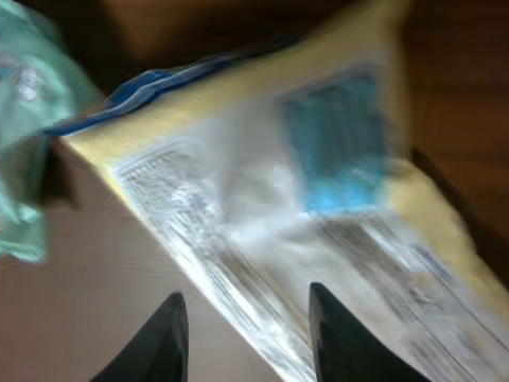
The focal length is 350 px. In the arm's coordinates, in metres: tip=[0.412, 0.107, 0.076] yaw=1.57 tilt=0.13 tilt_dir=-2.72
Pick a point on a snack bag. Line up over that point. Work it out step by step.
Snack bag: at (257, 166)
Going straight down, the gripper lands at: (244, 228)
Gap right in the picture ≈ 0.006 m
Gap up in the picture ≈ 0.028 m
Picture right, in the arm's axes = (cos(yaw), sin(yaw)) = (cos(1.57), sin(1.57)) = (0.001, 1.000)
Picture up, in the arm's axes = (-sin(yaw), cos(yaw)) = (-1.000, 0.001)
Move = gap right · picture right + gap up · picture up = 0.006 · (0.001, 1.000) + 0.028 · (-1.000, 0.001) = (-0.028, 0.006) m
Goal = tip + move = (0.412, 0.107) + (-0.028, 0.006) = (0.384, 0.113) m
Distance to move = √((-0.028)² + 0.006²) = 0.029 m
Lined up already (within 0.02 m)? 0.029 ≥ 0.02, so no
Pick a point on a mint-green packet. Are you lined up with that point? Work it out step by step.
Mint-green packet: at (2, 84)
Going straight down, the gripper lands at: (244, 228)
Gap right in the picture ≈ -0.088 m
Gap up in the picture ≈ 0.060 m
Picture right, in the arm's axes = (cos(yaw), sin(yaw)) = (cos(1.57), sin(1.57)) = (0.001, 1.000)
Picture up, in the arm's axes = (-sin(yaw), cos(yaw)) = (-1.000, 0.001)
Move = gap right · picture right + gap up · picture up = -0.088 · (0.001, 1.000) + 0.060 · (-1.000, 0.001) = (-0.060, -0.088) m
Goal = tip + move = (0.412, 0.107) + (-0.060, -0.088) = (0.352, 0.019) m
Distance to move = √((-0.060)² + (-0.088)²) = 0.107 m
Lined up (within 0.02 m)? 0.107 ≥ 0.02, so no
